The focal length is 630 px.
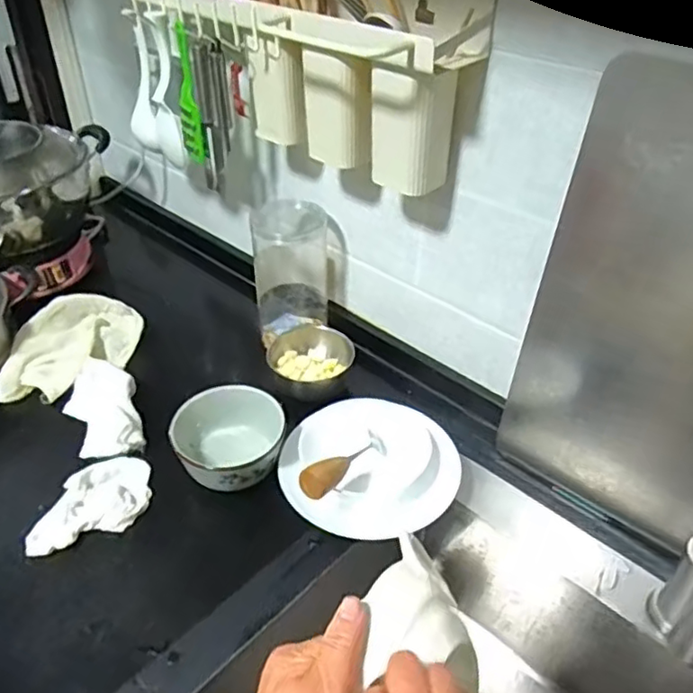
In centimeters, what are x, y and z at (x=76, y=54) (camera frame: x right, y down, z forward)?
(-47.4, -51.2, 108.6)

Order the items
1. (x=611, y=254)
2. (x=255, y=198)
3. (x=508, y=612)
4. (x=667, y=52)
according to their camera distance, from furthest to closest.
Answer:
(x=255, y=198), (x=508, y=612), (x=611, y=254), (x=667, y=52)

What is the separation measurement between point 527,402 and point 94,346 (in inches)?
21.97

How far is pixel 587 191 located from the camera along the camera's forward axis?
564mm

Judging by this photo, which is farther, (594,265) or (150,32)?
(150,32)

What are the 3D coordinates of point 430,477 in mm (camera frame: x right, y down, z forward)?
(91, 142, 693)

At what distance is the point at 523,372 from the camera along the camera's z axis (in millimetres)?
686

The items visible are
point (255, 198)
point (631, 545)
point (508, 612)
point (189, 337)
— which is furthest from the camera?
point (189, 337)

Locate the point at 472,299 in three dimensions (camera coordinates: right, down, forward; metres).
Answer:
(0.146, -0.055, 0.737)

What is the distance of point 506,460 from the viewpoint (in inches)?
29.27

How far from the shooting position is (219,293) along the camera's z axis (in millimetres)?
1157

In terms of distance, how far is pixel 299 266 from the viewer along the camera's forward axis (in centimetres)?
81.3

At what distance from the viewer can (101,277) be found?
1259 mm

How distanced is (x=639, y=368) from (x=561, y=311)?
89 millimetres

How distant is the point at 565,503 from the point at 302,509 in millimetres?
289

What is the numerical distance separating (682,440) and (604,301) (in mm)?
146

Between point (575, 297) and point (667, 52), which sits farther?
point (575, 297)

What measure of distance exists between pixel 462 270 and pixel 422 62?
9.85 inches

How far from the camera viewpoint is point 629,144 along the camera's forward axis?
52.5 centimetres

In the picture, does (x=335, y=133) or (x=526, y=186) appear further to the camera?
(x=335, y=133)

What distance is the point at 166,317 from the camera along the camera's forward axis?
1231 mm

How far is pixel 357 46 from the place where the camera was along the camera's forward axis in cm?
55.5

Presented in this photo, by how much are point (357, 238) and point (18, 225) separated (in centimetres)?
49.1
